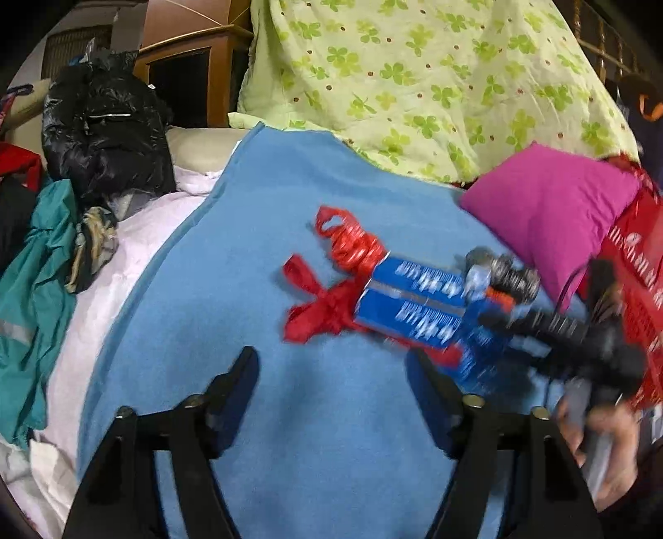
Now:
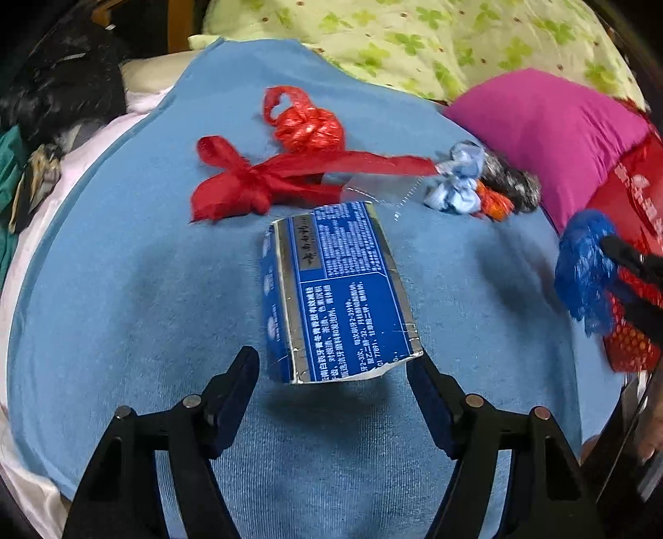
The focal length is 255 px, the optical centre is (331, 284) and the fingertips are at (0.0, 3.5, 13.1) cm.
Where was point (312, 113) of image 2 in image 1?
[362, 239]
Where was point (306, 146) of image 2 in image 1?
[358, 267]
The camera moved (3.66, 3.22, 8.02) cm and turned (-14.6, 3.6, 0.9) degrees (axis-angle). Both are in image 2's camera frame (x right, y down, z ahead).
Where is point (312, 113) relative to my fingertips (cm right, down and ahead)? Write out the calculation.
In image 1: (362, 239)
Lens distortion: too large to triangulate
Estimated depth ≈ 20.4 cm
Right of the camera ≈ -1.8 cm
Down from the camera ≈ -16.4 cm
Offset = (right, down, depth) - fingertips = (-1.8, -16.4, 20.4) - (0.0, 3.5, 13.1) = (-1.8, -19.9, 7.3) cm
Would the fingertips close on that exact spot? no
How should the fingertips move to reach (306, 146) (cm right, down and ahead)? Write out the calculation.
In image 1: (358, 267)
Lens distortion: too large to triangulate
Estimated depth ≈ 21.3 cm
Right of the camera ≈ -2.3 cm
Down from the camera ≈ -13.0 cm
Offset = (right, down, depth) - fingertips = (-2.3, -13.0, 21.3) - (0.0, 3.5, 13.1) = (-2.3, -16.5, 8.2) cm
Would the fingertips close on that exact spot? no
